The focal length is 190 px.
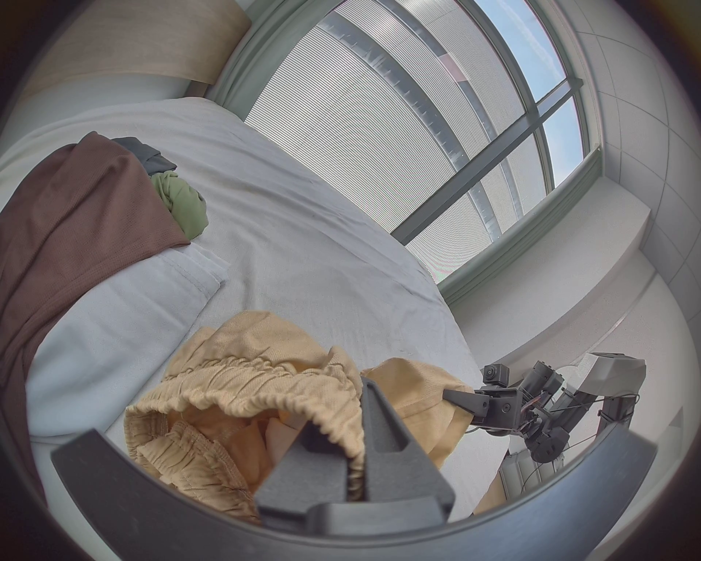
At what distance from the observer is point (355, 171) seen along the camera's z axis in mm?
1133

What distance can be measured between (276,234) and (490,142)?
1700 mm

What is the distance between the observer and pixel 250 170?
1.486 ft

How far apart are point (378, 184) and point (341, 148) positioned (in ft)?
1.169

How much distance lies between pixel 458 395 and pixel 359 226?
2.618ft

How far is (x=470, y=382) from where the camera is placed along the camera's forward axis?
0.661 meters

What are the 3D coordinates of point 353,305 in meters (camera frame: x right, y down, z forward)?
(0.007, 0.054, 0.419)

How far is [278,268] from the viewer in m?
0.323

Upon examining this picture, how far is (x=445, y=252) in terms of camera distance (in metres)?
1.615

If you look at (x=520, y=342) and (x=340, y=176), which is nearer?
(x=340, y=176)

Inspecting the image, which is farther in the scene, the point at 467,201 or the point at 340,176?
the point at 467,201

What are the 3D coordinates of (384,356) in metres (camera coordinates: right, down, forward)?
(0.073, 0.160, 0.381)

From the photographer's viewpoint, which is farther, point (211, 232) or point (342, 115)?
point (342, 115)

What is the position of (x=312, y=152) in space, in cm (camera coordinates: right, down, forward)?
(-22.9, -77.3, 100.2)

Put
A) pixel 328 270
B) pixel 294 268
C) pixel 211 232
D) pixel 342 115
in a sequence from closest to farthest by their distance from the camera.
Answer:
pixel 211 232
pixel 294 268
pixel 328 270
pixel 342 115

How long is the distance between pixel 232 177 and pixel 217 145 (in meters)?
0.189

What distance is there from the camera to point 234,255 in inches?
10.60

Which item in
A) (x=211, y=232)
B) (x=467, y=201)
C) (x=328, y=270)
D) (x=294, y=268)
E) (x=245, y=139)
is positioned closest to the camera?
(x=211, y=232)

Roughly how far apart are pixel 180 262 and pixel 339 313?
278 millimetres

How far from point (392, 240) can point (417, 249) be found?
16.31 inches

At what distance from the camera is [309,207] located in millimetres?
577

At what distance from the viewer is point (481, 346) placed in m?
1.606

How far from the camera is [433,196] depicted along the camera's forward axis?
1.328 metres
